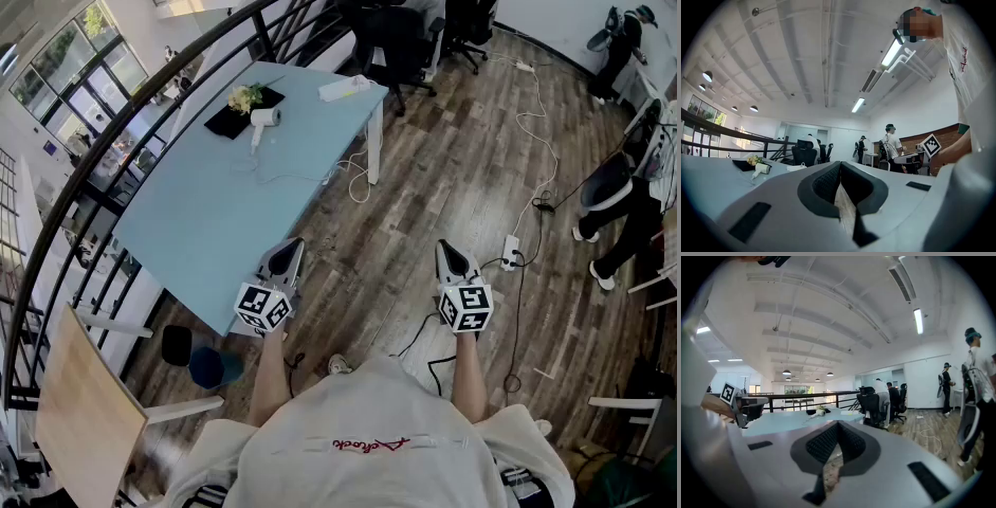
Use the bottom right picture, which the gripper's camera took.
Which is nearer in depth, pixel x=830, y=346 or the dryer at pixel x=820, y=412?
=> the dryer at pixel x=820, y=412
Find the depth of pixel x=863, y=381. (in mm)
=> around 6306 millimeters
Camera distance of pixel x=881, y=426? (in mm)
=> around 1599 millimeters
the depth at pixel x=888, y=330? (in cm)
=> around 252.1 centimeters
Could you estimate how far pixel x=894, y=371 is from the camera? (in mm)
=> around 4543 millimeters
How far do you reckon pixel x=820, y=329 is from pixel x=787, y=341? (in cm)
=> around 204.5 centimeters
